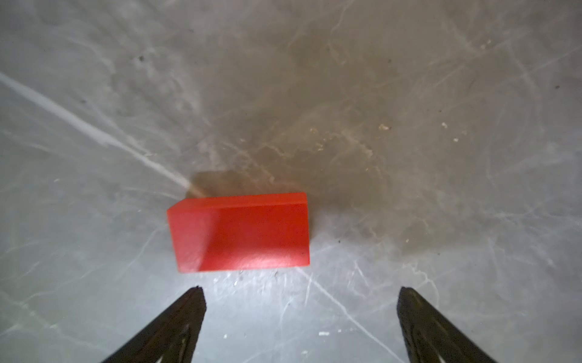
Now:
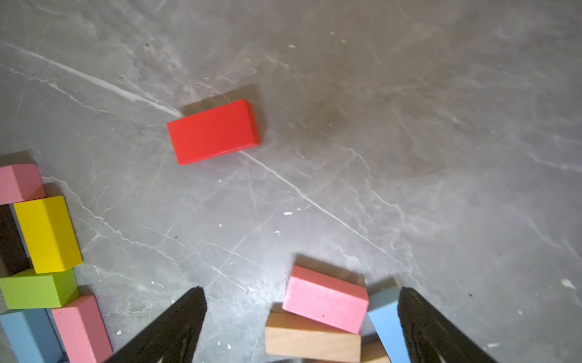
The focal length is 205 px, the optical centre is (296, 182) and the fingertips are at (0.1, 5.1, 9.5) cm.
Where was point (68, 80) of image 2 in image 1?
out of view
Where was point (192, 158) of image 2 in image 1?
[204, 268]
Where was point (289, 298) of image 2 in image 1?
out of view
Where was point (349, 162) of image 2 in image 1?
[417, 288]
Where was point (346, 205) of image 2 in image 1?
[399, 334]
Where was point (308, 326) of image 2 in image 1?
out of view
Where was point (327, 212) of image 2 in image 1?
[374, 338]
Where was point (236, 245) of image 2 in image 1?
[244, 361]
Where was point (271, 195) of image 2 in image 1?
[306, 310]
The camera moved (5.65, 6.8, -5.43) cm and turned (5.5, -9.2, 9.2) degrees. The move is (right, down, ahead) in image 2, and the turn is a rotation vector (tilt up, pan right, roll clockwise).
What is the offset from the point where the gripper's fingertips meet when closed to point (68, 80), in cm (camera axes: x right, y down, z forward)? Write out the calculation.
Match in image 1: out of view, so can't triangulate
Depth ~ 16.9 cm
Right of the camera ~ -18.9 cm
Down from the camera ~ -7.9 cm
Offset = (right, down, depth) - fingertips = (-18.9, -7.9, 16.9) - (0.1, 5.1, 9.5) = (-19.0, -13.0, 7.4) cm
Is that point where the fingertips would close? no
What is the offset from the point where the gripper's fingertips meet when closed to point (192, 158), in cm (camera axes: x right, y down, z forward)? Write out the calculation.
Match in image 1: (204, 268)
Lens distortion: small
Without the rotation = (204, 268) rotated by (-5.5, 9.2, -9.2) degrees = (254, 298)
Shift in y = 298 - 158 = 140 px
Pixels from centre = 298 - 182 = 116 px
Depth = (focal length * move down - pixels from centre * move ahead) / shift = (205 * 6.8 - 116 * (-5.43)) / 140 = (1394 - (-629.88)) / 140 = 2023.88 / 140 = 14.5 cm
Right of the camera ~ -7.4 cm
Down from the camera ~ -1.5 cm
Offset = (right, down, depth) - fingertips = (-7.4, -1.5, 14.5) - (0.1, 5.1, 9.5) = (-7.5, -6.6, 5.0) cm
Is that point where the fingertips would close? no
